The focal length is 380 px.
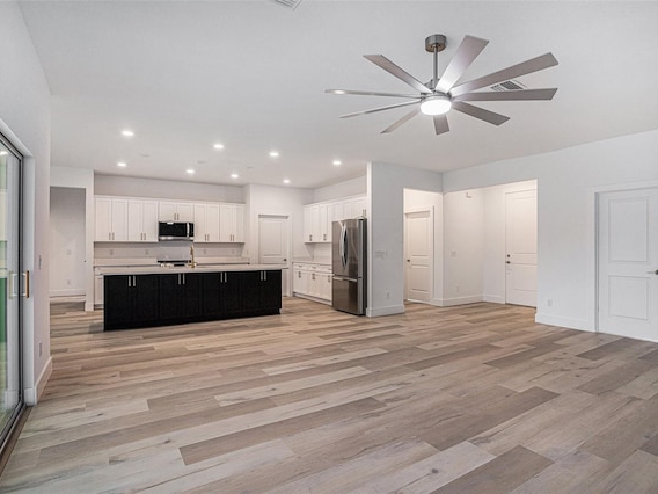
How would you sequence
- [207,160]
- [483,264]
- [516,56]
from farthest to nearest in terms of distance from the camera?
1. [483,264]
2. [207,160]
3. [516,56]

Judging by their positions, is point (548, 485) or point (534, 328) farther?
point (534, 328)

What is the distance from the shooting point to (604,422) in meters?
2.60

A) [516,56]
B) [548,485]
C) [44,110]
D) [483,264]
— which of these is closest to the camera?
[548,485]

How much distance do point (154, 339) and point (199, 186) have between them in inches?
190

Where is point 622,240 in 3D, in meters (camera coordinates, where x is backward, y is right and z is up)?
(-5.06, 4.03, 0.09)

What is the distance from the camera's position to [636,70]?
3.10 m

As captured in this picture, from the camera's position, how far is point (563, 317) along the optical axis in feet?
18.6

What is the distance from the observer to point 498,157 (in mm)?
6177

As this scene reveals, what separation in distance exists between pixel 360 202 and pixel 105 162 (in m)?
4.77

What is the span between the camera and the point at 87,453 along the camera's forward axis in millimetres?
2271

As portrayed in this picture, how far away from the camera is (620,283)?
5.09 m

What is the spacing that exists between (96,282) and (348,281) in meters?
4.92

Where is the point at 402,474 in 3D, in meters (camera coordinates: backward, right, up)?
(-2.03, 0.40, -1.23)

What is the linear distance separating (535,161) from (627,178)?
1303 mm

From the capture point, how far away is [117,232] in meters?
7.91

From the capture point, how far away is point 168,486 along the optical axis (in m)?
1.95

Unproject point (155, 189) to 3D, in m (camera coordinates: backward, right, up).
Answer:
(-8.55, -3.88, 1.29)

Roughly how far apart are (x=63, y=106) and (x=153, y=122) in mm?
880

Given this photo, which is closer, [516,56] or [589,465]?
[589,465]

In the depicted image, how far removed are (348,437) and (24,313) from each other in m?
2.59

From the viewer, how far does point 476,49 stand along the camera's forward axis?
6.78 ft
